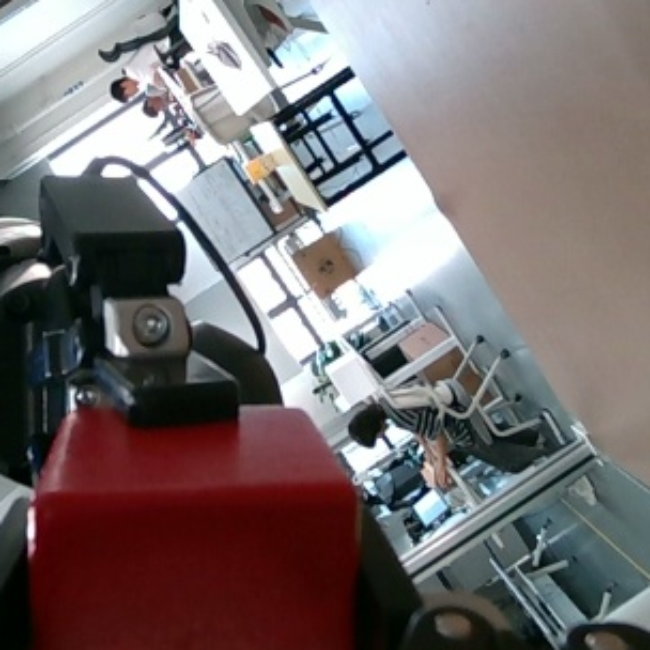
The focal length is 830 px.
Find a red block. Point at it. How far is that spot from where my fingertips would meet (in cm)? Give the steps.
Where the fingertips would meet: pixel (203, 544), depth ~ 16.4 cm
Red block: pixel (193, 565), depth ~ 12.5 cm
Forward = object depth - fingertip depth = 12.5 - 16.4 = -3.9 cm
Right of the fingertips ~ 0.1 cm
Down from the fingertips ~ -1.1 cm
Distance = sqrt(forward**2 + right**2 + down**2) = sqrt((-3.9)**2 + 0.1**2 + (-1.1)**2) = 4.1 cm
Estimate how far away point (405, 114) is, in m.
1.22
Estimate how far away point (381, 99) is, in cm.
129.9
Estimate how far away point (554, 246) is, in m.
0.97
